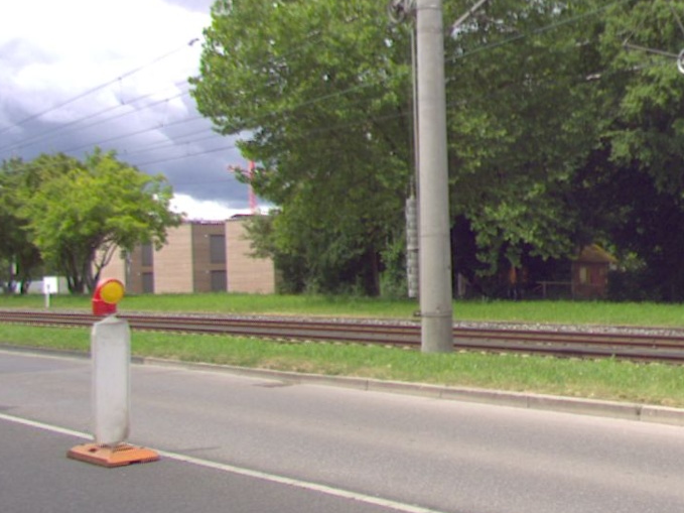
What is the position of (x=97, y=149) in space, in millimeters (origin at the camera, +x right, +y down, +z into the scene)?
(-13898, -6096, 64199)

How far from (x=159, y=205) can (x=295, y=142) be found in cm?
2142

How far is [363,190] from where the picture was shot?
43.9m

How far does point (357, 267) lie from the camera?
54.5 m

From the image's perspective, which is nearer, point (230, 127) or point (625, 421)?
point (625, 421)

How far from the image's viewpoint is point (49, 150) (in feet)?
184

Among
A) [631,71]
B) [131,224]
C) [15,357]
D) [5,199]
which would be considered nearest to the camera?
[15,357]

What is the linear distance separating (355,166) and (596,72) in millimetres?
10611

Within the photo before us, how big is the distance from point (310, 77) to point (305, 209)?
787 cm

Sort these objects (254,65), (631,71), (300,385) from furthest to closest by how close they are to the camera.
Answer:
(254,65), (631,71), (300,385)

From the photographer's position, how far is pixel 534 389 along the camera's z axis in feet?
36.9

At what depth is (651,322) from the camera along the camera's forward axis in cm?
2254

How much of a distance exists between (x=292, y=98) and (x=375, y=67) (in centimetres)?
339

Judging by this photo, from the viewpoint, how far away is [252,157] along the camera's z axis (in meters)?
40.6

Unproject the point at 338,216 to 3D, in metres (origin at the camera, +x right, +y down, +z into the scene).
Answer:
(0.01, -1.70, 45.08)

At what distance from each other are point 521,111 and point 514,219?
144 inches

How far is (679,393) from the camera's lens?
9793 mm

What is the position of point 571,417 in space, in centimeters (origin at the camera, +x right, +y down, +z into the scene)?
(232, 160, 1002)

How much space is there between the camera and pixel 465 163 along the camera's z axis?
127ft

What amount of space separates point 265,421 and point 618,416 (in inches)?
144

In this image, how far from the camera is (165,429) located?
35.0 ft

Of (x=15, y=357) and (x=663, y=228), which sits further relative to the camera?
(x=663, y=228)

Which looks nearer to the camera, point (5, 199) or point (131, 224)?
point (131, 224)
